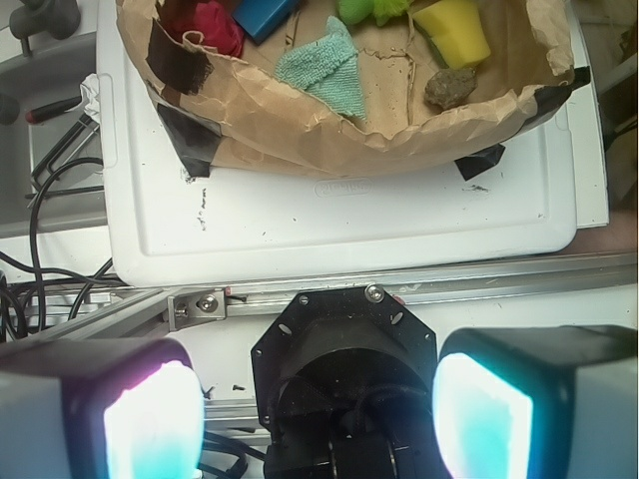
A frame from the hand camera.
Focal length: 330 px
(1) What's the depth of the spot at [516, 157] in this frame? Answer in a sentence.
Solution: The camera is 0.287 m from the spot at [516, 157].
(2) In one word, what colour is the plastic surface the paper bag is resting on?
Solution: White
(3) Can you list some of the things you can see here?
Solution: A paper bag, coloured items, a white lid, black cables and metal rails.
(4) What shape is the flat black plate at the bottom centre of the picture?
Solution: It is a flat plate with angled, cut-off corners, a bit like part of an octagon.
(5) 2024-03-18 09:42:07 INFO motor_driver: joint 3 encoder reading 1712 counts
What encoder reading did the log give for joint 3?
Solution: 1712 counts
(6) What's the distance to the blue cloth at [325, 67] from the camera position? Answer in a sentence.
Solution: The depth is 0.248 m.
(7) What's the as-the-crow-flies distance from the blue cloth at [325, 67] to the spot at [257, 436]? Answer in a sentence.
Solution: That's roughly 0.346 m.
